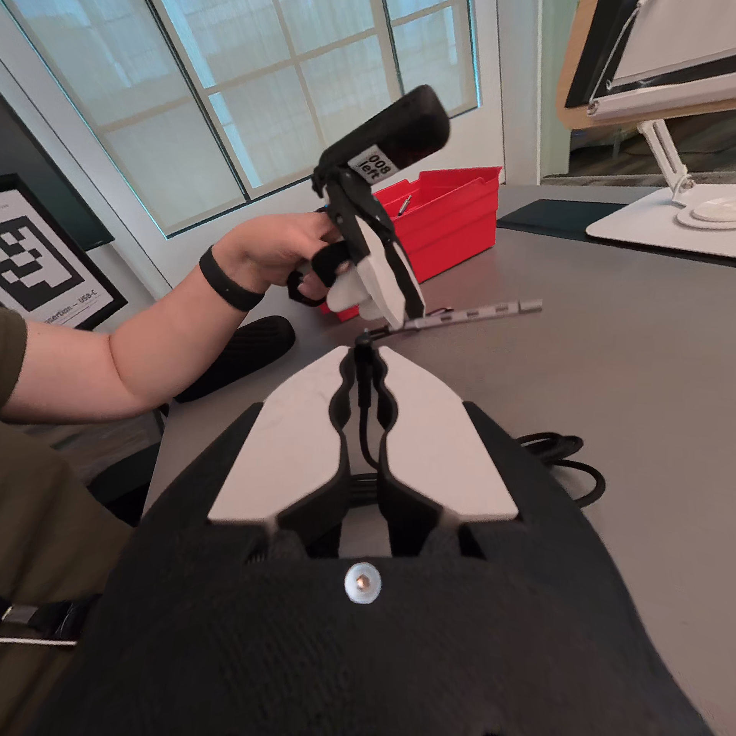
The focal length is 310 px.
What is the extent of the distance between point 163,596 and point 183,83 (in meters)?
3.114

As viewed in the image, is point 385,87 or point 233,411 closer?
point 233,411

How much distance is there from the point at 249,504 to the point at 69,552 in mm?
281

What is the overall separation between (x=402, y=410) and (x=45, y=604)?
0.948 feet

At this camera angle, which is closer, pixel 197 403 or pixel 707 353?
pixel 707 353

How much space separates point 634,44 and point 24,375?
0.651m

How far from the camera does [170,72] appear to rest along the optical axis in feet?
6.784

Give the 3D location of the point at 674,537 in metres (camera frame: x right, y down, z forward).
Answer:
(0.153, 0.085, 0.154)

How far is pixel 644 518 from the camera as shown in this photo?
0.164m

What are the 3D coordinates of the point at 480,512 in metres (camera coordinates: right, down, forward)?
(0.024, 0.030, 0.065)

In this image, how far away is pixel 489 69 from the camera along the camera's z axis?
105.48 inches

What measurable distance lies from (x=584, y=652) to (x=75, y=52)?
3.245 metres

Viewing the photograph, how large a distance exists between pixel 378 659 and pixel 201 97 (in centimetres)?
312.1

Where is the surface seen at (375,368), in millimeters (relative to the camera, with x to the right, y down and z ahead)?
(3, 0, 125)

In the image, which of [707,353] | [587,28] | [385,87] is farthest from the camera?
[385,87]

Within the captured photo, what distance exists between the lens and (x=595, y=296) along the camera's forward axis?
31.1 cm

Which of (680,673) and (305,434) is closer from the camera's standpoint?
(305,434)

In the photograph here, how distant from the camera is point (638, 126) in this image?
0.326 meters

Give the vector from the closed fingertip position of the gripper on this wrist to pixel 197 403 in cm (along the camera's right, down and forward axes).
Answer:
(-22.1, 5.3, 25.8)

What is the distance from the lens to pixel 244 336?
1.560 ft

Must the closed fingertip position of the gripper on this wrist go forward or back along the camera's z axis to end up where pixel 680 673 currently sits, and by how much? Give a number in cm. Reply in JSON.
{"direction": "back", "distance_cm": 2.3}

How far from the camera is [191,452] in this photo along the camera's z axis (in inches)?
12.95

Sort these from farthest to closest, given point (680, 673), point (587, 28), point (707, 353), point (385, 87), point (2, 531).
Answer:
point (385, 87) > point (587, 28) > point (707, 353) > point (2, 531) > point (680, 673)

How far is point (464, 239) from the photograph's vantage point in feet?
1.438

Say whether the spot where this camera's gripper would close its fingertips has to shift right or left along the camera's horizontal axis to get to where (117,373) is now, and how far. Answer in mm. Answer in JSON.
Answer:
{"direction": "left", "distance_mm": 283}

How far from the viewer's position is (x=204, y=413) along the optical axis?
0.379m

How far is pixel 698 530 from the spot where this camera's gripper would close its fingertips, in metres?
0.187
